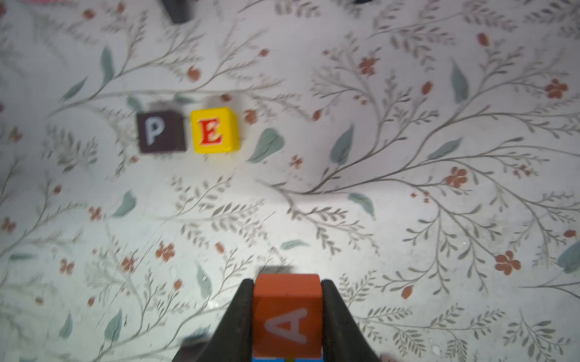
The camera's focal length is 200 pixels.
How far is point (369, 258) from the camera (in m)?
0.17
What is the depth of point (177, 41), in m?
0.16
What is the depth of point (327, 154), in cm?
16.2
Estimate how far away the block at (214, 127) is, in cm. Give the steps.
True size ≈ 2.9 cm
Edges: (212, 109), (217, 152)
Size in the image = √((217 - 212)² + (152 - 109)²) = 43 px
Depth = focal length × true size / size in the image = 200 × 2.9 / 43 = 13.5 cm
